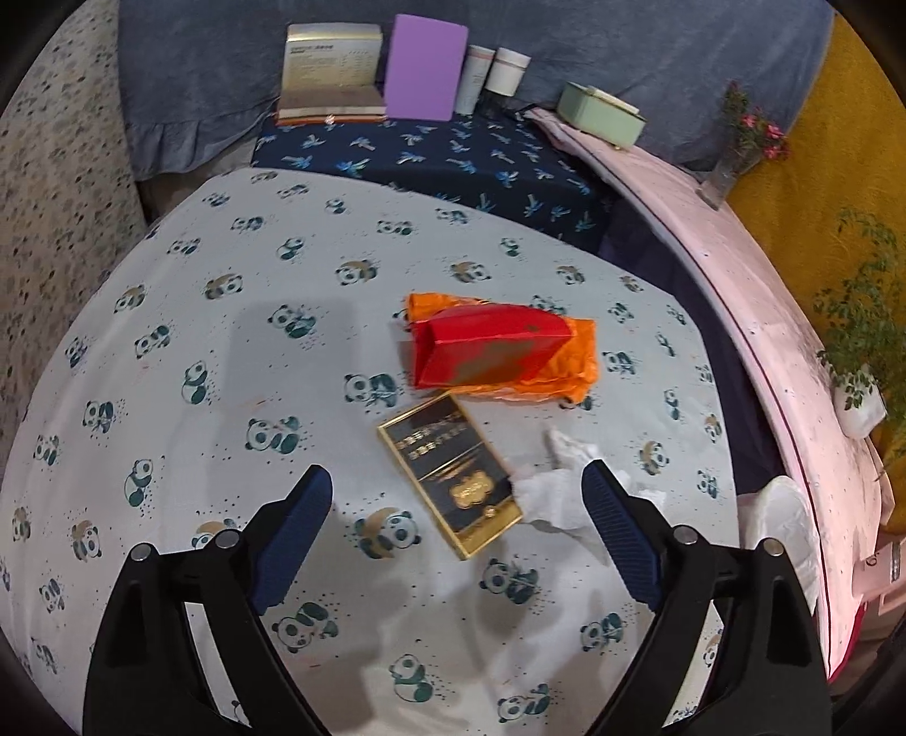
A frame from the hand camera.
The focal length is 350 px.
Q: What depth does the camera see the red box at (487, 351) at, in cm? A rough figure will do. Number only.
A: 20
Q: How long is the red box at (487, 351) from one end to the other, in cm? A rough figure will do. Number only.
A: 10
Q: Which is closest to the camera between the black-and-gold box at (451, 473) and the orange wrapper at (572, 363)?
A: black-and-gold box
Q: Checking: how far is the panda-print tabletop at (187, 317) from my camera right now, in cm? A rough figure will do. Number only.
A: 21
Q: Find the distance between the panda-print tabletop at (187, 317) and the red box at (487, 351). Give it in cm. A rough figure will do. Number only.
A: 23
